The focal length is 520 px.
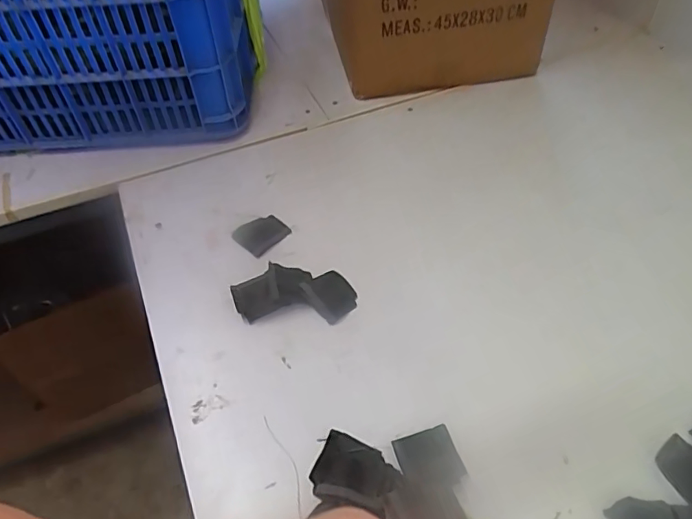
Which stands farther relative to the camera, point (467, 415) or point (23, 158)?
point (23, 158)

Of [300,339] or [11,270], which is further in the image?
[11,270]

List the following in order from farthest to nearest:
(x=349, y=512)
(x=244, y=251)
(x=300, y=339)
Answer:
1. (x=244, y=251)
2. (x=300, y=339)
3. (x=349, y=512)

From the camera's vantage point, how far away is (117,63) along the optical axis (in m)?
0.71

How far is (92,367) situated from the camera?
40.89 inches

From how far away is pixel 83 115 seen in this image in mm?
726

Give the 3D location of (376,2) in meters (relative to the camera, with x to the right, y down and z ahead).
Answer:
(0.040, -0.335, 0.673)

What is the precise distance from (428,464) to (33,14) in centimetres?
66.3

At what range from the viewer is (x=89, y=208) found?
718 mm

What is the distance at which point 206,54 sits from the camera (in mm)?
648

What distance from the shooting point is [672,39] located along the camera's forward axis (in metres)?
0.83

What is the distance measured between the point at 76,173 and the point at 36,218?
0.300ft

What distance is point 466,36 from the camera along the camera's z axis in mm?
730

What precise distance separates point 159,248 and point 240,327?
17.3cm

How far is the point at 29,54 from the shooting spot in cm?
65.9

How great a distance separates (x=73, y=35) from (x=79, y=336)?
1.865 feet

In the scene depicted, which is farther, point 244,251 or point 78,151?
point 78,151

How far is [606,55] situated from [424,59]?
0.32 metres

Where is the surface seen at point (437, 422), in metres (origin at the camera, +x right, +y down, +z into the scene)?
(0.079, 0.141, 0.445)

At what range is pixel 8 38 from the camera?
0.64 metres

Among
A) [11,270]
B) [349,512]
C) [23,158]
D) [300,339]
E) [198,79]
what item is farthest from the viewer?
[11,270]

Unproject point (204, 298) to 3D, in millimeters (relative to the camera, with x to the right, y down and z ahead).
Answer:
(-147, 41, 534)

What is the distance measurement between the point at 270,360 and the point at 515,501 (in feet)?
0.80
